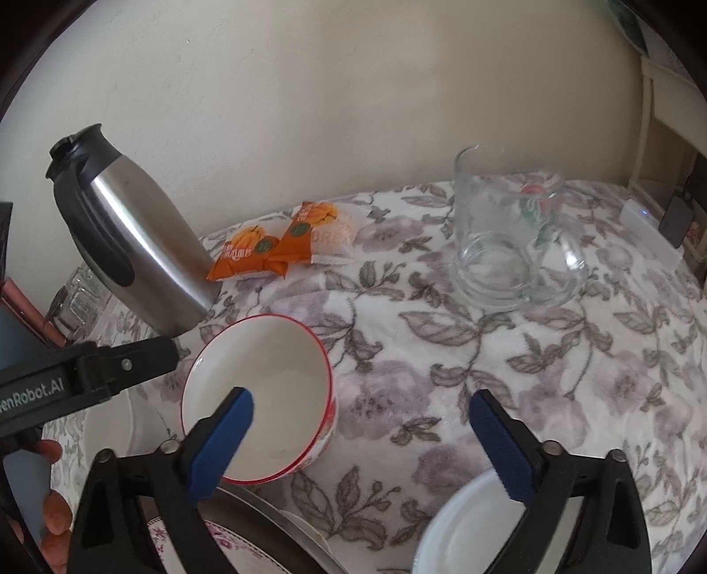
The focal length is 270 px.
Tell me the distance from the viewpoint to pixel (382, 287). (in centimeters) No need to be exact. About 24 centimeters
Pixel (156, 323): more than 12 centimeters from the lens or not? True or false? True
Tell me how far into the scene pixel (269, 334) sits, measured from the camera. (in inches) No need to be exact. About 7 inches
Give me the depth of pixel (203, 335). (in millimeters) About 252 millimeters
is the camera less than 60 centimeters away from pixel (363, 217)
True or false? True
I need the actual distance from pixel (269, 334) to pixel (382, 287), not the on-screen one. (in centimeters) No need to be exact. About 11 centimeters
